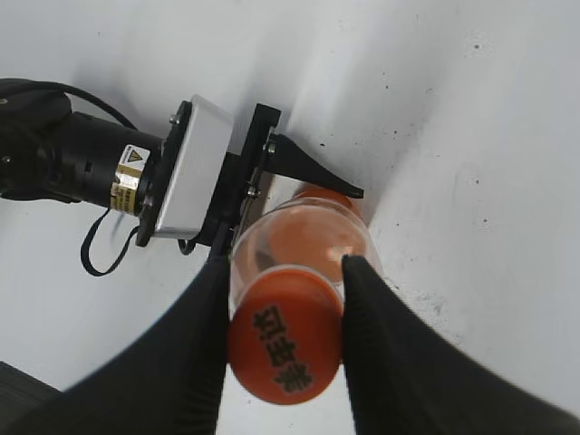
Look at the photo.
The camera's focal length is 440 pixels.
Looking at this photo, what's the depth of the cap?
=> Looks like 107 mm.
